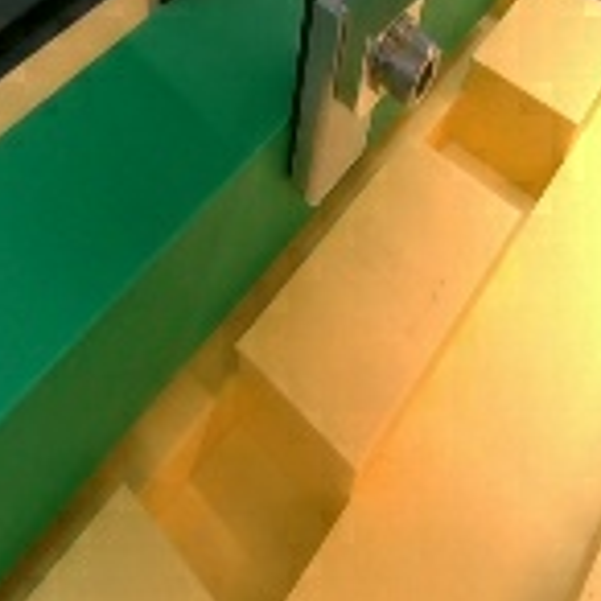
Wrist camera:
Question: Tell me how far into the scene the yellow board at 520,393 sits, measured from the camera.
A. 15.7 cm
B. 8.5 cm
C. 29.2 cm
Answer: A

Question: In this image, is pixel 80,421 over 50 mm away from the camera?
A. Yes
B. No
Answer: A

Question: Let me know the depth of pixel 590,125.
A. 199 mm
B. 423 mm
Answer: A

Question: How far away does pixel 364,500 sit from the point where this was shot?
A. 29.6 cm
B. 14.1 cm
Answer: B

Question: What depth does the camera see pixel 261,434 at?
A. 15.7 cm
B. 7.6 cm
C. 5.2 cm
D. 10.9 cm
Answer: A

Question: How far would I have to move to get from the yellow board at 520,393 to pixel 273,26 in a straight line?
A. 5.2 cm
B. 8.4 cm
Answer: B

